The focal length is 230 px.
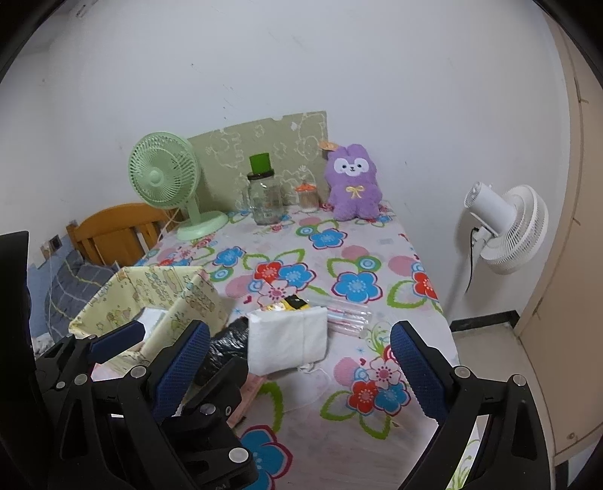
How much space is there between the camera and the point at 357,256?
433 millimetres

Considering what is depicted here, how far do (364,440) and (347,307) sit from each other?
0.628 ft

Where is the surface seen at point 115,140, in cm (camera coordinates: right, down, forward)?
(-74.7, -48.1, 62.8)

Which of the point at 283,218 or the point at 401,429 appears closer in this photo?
the point at 401,429

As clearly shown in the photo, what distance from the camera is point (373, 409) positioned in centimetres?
19.5

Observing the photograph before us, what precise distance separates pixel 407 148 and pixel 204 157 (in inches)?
25.27

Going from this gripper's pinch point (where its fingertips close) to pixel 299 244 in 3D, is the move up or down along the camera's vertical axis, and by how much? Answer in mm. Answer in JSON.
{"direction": "up", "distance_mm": 67}

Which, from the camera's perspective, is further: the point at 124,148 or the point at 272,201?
the point at 124,148

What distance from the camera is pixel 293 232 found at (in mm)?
558

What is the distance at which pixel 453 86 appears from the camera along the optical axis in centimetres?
43.6

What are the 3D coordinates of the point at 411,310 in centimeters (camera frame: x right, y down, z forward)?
(16.1, 7.5, 30.0)

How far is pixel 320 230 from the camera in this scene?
54.7 cm

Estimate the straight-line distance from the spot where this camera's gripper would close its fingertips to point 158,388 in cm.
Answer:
8.6

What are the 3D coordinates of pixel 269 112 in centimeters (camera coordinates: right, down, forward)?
(-8.8, -42.6, 57.8)

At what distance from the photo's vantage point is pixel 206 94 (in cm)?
54.8

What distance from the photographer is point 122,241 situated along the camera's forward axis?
2.835 feet

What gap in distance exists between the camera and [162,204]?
53.7 centimetres

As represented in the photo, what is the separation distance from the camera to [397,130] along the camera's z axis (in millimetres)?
558

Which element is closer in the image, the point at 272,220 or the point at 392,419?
the point at 392,419

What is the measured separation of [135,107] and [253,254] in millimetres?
753

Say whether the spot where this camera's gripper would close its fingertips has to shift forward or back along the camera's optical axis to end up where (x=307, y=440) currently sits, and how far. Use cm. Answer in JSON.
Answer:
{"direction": "forward", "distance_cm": 4.8}

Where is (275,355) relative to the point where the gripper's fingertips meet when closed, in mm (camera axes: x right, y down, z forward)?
(-25, 60, 87)

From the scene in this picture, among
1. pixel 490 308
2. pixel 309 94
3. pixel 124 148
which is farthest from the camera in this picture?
pixel 490 308

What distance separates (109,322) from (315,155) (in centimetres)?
65.5

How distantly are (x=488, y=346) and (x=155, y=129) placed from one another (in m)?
1.786

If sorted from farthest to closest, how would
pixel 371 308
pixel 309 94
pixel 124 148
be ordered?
pixel 124 148 → pixel 309 94 → pixel 371 308

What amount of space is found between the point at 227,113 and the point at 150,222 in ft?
1.719
